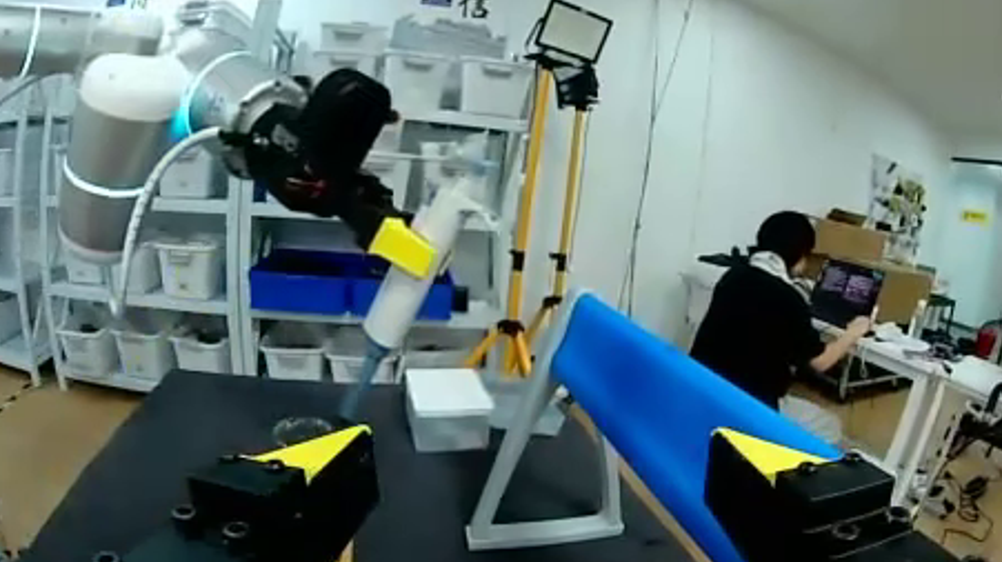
Teleop here, how wide is the white box at (449, 405) so I can set the jaws? -> Maybe 4.3 inches.
